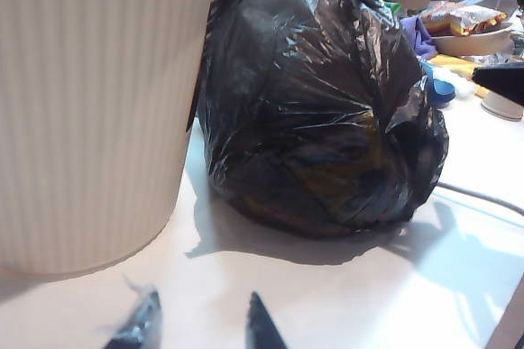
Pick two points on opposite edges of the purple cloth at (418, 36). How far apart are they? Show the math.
Physical size ≈ 10.3 cm
Endpoints: (409, 18), (430, 59)
Size in pixels = sqrt((430 - 409)^2 + (59 - 18)^2) = 46 px
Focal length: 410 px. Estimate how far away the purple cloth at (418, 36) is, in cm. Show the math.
Distance = focal length * physical size / size in pixels = 410 * 10.3 / 46 = 91.8 cm
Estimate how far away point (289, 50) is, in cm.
33.5
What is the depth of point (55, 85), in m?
0.21
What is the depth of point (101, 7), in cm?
19.6
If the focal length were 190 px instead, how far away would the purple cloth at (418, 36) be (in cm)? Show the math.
Distance = focal length * physical size / size in pixels = 190 * 10.3 / 46 = 42.5 cm
